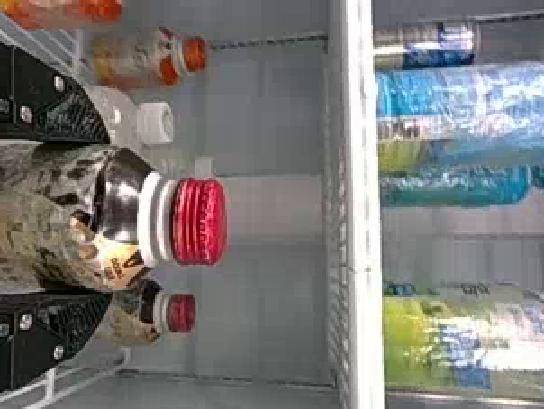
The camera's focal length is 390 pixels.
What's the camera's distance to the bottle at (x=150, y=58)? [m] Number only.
0.43
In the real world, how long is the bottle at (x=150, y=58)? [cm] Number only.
13
